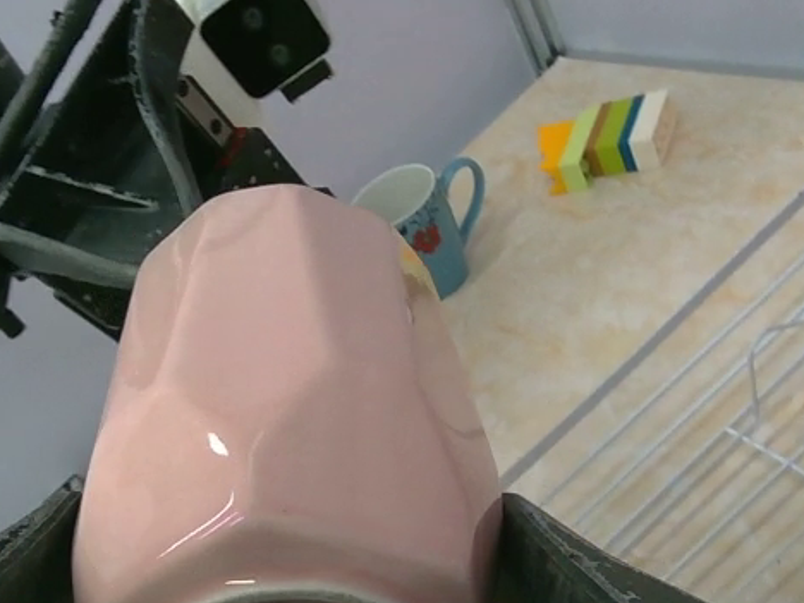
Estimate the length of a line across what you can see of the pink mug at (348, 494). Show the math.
Real span ~ 6.8 cm
Endpoints: (91, 459), (499, 516)
Span in the image = sqrt((499 - 91)**2 + (516 - 459)**2) = 412 px
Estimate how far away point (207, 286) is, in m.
0.14
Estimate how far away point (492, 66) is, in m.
0.85
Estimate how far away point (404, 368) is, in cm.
12.8
